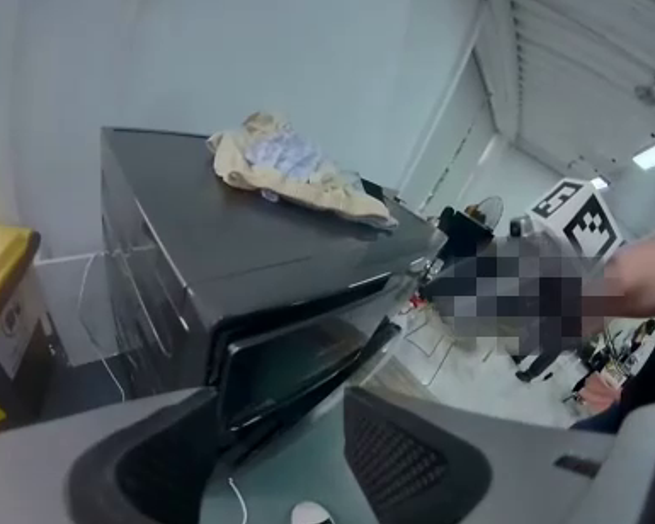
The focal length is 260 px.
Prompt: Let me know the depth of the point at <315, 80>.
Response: 90.1 cm

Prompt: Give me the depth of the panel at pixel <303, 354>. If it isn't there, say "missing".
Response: 20.9 cm

